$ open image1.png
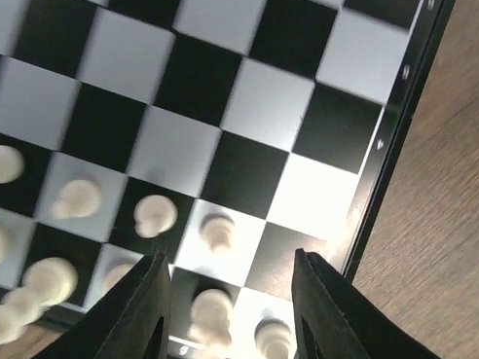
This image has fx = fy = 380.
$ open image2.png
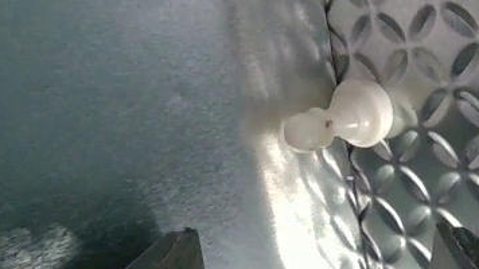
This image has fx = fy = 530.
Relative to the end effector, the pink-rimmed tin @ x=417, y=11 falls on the right.
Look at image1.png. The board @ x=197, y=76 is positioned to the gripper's left.
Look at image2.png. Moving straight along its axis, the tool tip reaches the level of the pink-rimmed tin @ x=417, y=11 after 3.2 centimetres.
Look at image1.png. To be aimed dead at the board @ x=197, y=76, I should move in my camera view up.
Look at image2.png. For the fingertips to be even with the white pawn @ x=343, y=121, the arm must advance 2.7 centimetres.
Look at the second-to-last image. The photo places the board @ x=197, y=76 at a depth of 16.1 centimetres.
